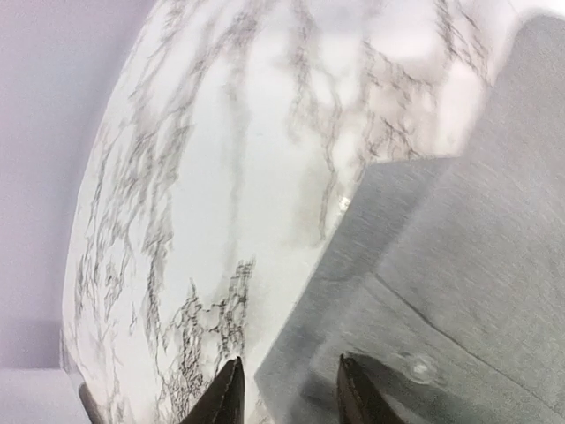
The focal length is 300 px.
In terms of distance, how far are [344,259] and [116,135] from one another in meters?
0.30

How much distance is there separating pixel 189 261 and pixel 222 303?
43 mm

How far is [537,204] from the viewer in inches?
2.89

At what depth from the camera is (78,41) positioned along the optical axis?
11.24 inches

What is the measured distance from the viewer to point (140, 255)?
0.789 feet

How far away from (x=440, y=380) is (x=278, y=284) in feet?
0.34

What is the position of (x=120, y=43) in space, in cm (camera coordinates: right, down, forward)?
(-24.4, -25.4, 33.6)

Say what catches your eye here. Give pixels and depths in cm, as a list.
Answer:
- small button (419, 366): 8.4 cm

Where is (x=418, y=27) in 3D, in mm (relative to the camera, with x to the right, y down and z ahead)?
(75, -110, 137)

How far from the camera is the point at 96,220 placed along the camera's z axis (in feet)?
0.99

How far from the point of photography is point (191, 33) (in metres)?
0.25

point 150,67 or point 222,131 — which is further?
point 150,67

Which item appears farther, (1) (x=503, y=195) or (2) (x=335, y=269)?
(2) (x=335, y=269)

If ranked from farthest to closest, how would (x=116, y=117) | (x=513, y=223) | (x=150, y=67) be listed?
(x=116, y=117), (x=150, y=67), (x=513, y=223)

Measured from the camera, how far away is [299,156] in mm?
168

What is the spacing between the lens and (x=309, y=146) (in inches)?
6.51

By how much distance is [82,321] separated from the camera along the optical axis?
1.011 ft

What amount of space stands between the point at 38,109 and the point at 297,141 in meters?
0.37
